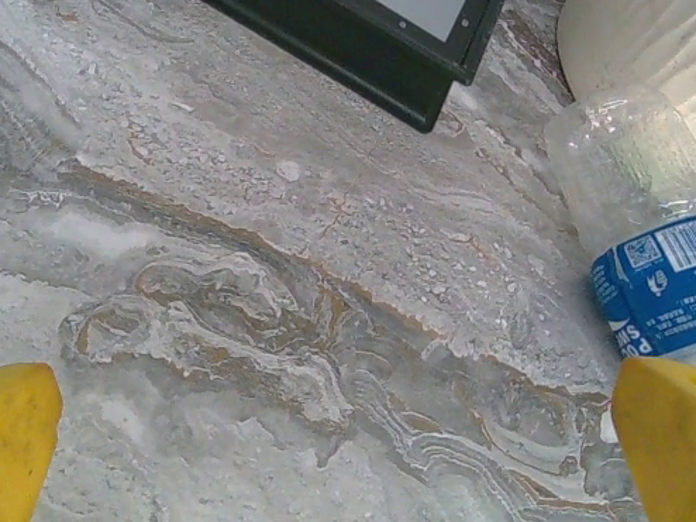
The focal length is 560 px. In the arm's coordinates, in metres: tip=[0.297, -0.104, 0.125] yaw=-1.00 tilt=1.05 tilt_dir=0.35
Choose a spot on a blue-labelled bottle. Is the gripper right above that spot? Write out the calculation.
Blue-labelled bottle: pixel (679, 271)
Where the gripper would land: (216, 459)
Gap right in the picture ≈ 0.166 m
Gap up in the picture ≈ 0.067 m
Picture right, in the arm's axes = (cos(yaw), sin(yaw)) = (cos(-1.00), sin(-1.00)) = (0.540, -0.841)
Picture up, in the arm's axes = (-sin(yaw), cos(yaw)) = (0.841, 0.540)
Move = gap right × picture right + gap up × picture up = 0.166 × (0.540, -0.841) + 0.067 × (0.841, 0.540) = (0.146, -0.103) m
New position = tip + move = (0.297, -0.104) + (0.146, -0.103) = (0.443, -0.207) m
Length of the move = √(0.146² + (-0.103)²) = 0.179 m
Lined up (within 0.02 m)? 0.179 ≥ 0.02, so no
